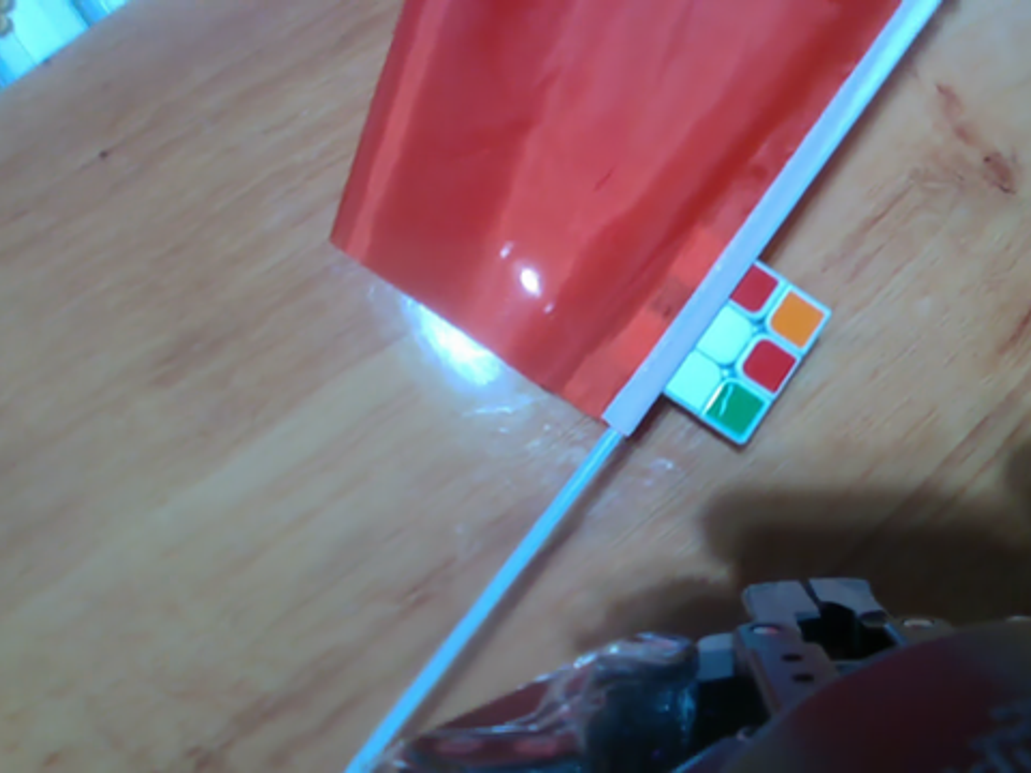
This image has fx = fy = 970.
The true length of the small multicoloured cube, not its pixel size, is 2.1 in.
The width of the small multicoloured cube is 1.2 in.
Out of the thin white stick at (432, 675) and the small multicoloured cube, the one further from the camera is the thin white stick.
